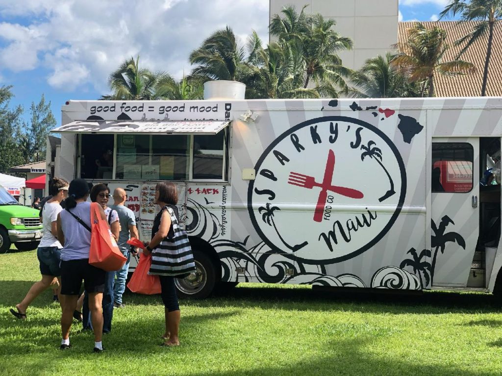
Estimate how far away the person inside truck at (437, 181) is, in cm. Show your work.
Edge pixels: (437, 166), (437, 192)
Physical size ≈ 36.5 cm
Apparent size = 192 - 166 = 26 px
Focal length ≈ 520 px
Distance = focal length * physical size / apparent size = 520 * 36.5 / 26 = 730.0 cm
